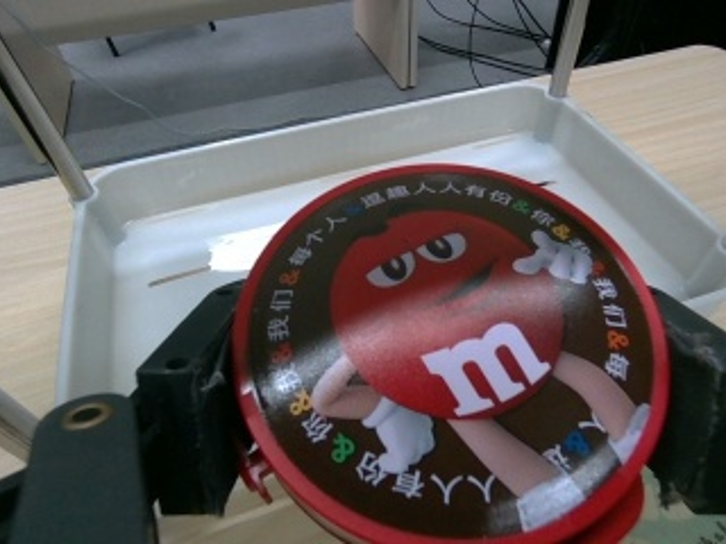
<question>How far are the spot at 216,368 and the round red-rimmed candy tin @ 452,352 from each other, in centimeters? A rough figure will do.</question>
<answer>4</answer>
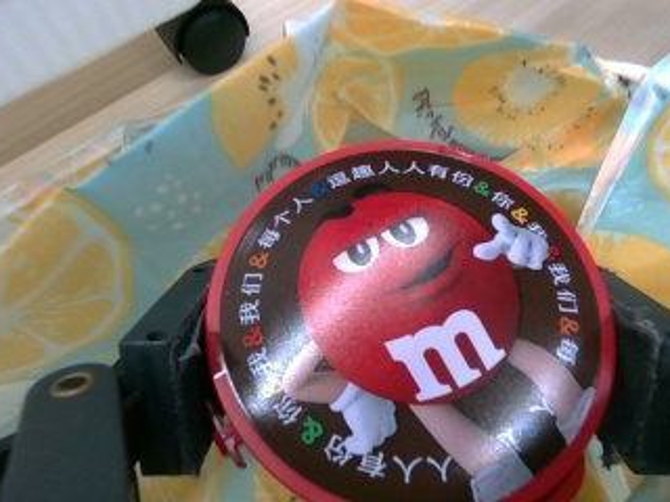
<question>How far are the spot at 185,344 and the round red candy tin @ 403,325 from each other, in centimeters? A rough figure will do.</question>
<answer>3</answer>
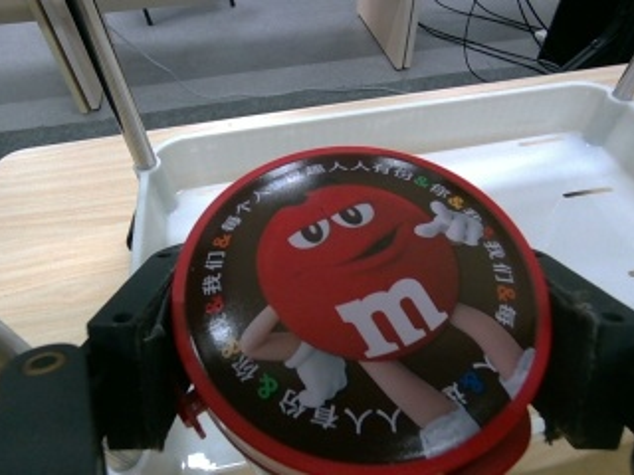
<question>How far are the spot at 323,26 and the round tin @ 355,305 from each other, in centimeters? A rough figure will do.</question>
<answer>216</answer>
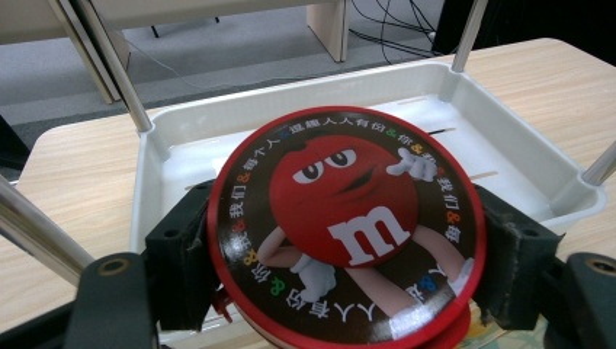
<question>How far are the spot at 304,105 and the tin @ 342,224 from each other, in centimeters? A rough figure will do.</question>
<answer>26</answer>
